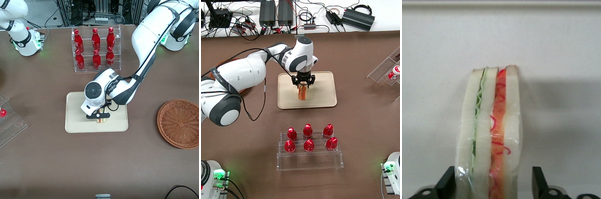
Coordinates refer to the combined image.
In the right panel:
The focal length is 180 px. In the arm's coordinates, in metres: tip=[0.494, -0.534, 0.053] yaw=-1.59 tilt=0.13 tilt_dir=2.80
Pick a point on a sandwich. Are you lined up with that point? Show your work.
Sandwich: pixel (490, 150)
Going straight down, the gripper lands at: (496, 173)
Gap right in the picture ~ -0.001 m
Gap up in the picture ~ 0.033 m
Picture right, in the arm's axes = (cos(yaw), sin(yaw)) = (cos(-1.59), sin(-1.59)) = (-0.019, -1.000)
Picture up, in the arm's axes = (-sin(yaw), cos(yaw)) = (1.000, -0.019)
Move = gap right * picture right + gap up * picture up = -0.001 * (-0.019, -1.000) + 0.033 * (1.000, -0.019) = (0.033, 0.000) m
Goal = tip + move = (0.494, -0.534) + (0.033, 0.000) = (0.527, -0.534) m
Length of the move = sqrt(0.033**2 + 0.000**2) = 0.033 m
Lined up (within 0.02 m)? 0.033 >= 0.02, so no
